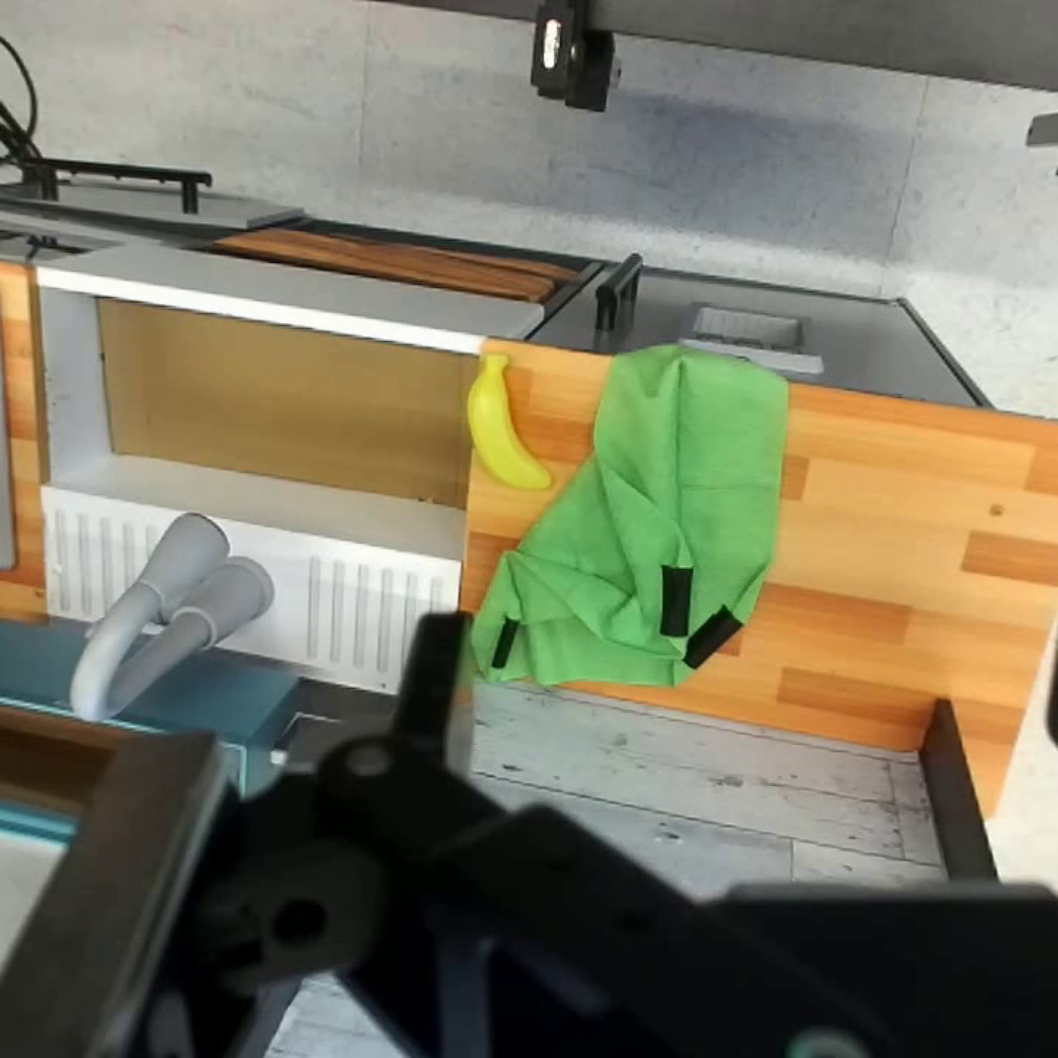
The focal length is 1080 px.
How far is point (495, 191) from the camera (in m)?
1.22
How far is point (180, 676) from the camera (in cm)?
79.0
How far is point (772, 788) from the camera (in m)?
0.69
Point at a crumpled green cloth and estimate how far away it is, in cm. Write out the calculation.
Pixel: (675, 484)
Edges: (584, 680), (727, 356)
Size in the image = sqrt((727 - 584)**2 + (680 - 356)**2) = 354 px
Actual size ~ 23.8 cm
Distance from the camera = focal length * actual size / size in the image = 1080 * 23.8 / 354 = 72.6 cm
